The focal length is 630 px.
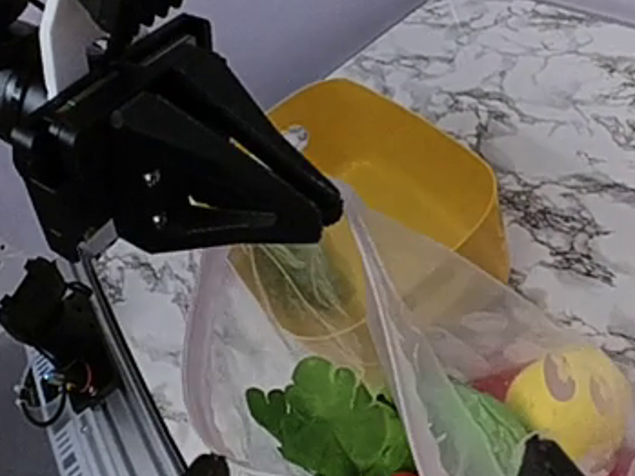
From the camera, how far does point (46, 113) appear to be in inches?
8.00

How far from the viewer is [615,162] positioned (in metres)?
0.56

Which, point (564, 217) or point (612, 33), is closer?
point (564, 217)

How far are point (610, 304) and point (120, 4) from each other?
44.4cm

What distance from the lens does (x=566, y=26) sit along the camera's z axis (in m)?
0.74

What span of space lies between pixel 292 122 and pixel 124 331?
31.8 centimetres

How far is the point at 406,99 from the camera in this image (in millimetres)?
782

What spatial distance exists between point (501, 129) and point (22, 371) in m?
0.67

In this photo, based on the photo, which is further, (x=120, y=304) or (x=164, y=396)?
(x=120, y=304)

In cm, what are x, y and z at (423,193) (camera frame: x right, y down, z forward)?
(10.8, -4.5, 63.7)

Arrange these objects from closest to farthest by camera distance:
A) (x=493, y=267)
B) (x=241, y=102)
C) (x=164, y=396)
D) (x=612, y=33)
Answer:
(x=241, y=102) → (x=493, y=267) → (x=164, y=396) → (x=612, y=33)

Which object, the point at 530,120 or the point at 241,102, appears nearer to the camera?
the point at 241,102

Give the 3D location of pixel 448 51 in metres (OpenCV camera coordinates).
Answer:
(0.177, -0.251, 0.809)

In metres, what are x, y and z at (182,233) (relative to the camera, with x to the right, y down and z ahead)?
(-0.051, -0.001, 0.235)

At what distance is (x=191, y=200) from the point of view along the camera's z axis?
23.8 centimetres

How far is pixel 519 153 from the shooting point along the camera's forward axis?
634 millimetres

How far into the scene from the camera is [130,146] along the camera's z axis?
0.21 meters

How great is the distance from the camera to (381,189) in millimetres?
679

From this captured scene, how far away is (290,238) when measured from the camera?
0.725 ft

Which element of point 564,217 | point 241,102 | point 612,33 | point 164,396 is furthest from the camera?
point 612,33

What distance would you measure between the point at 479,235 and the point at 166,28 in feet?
0.95

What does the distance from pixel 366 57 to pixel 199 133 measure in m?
0.73

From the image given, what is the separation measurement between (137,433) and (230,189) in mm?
483
